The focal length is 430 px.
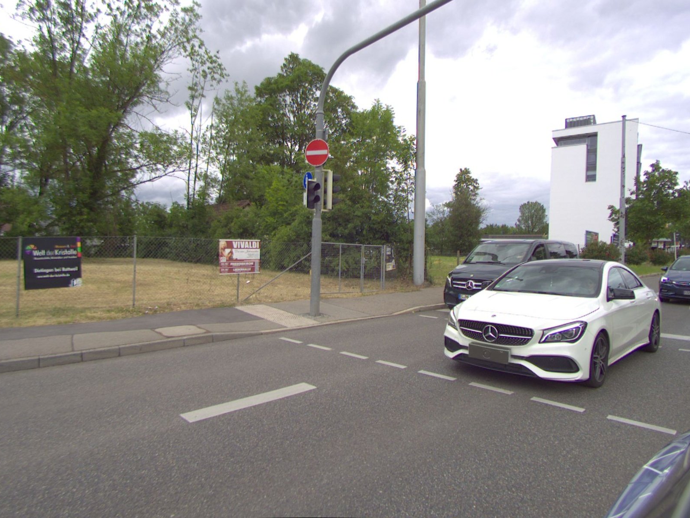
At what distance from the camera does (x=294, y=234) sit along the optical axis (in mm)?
17377

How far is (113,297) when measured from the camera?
34.0 ft

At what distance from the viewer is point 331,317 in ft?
31.3

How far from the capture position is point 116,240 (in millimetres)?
33113

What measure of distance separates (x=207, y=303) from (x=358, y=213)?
6.97 meters

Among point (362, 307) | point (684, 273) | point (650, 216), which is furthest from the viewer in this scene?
point (650, 216)

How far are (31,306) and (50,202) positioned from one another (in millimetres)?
15119

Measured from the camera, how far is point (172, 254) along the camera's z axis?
84.2ft

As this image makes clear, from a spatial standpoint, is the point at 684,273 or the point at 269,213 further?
the point at 269,213

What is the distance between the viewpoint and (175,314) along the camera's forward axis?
8.61 meters

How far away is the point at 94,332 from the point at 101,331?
10cm

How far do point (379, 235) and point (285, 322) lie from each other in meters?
8.73

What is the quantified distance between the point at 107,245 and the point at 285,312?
29.1 meters

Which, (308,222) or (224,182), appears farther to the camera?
(224,182)

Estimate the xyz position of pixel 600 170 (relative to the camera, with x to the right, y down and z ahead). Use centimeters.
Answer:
(4679, -1571, 8238)

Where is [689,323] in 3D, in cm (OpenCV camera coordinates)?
(735, 132, 976)

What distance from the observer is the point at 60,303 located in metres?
9.00

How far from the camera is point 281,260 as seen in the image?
19.4m

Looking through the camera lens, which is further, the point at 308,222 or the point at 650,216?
the point at 650,216

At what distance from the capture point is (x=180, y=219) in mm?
28202

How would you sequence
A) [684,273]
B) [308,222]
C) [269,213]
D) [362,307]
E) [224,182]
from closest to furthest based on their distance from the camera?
[362,307] → [684,273] → [308,222] → [269,213] → [224,182]

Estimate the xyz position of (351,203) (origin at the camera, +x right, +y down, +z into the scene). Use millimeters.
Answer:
(244, -2102, 16882)

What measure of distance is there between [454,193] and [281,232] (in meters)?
59.1
